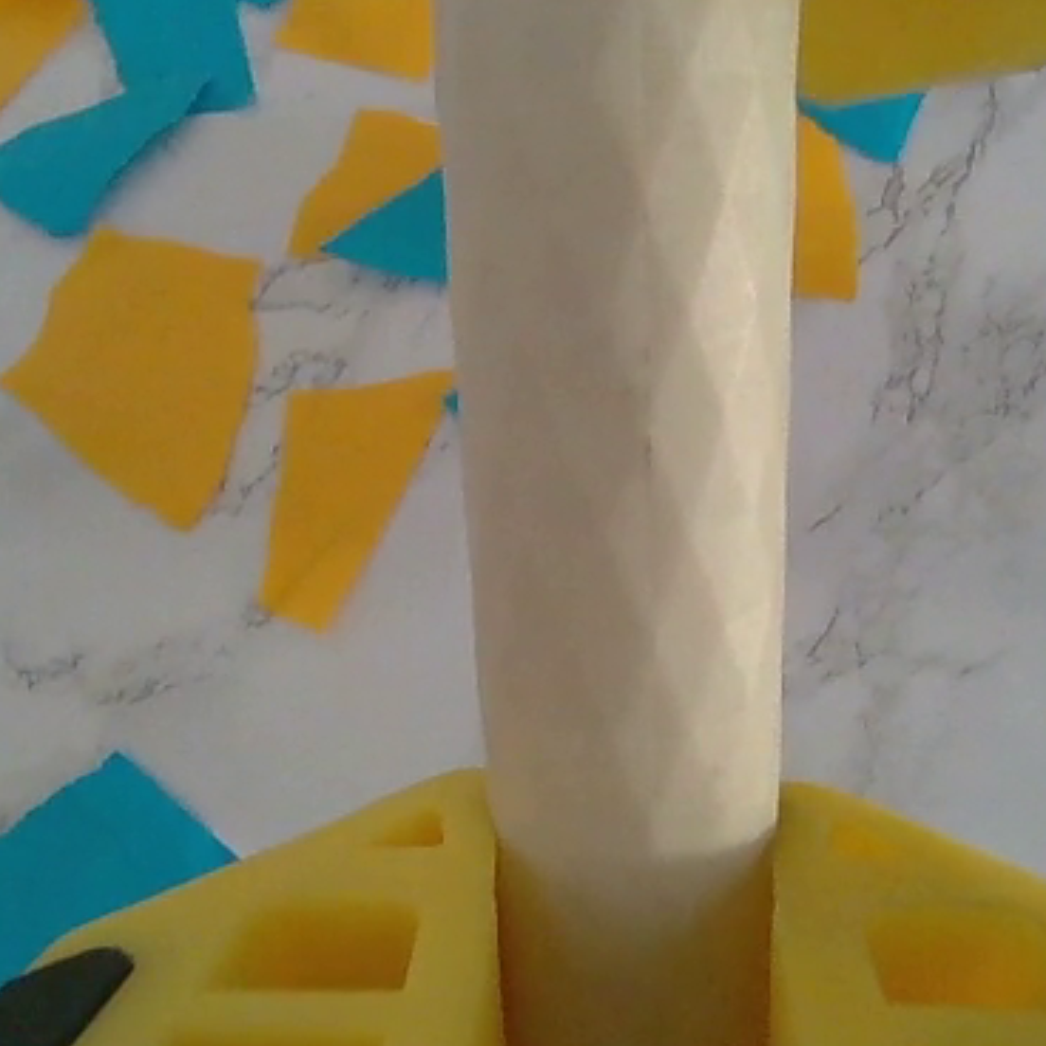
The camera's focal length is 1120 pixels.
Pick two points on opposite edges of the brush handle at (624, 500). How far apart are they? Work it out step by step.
Actual size ≈ 1.9 cm
Opposite edges: (469, 511), (781, 489)
Size in the image = √((781 - 469)² + (511 - 489)²) = 313 px
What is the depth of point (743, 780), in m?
0.071
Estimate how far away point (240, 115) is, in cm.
30.1
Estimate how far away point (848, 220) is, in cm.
28.0
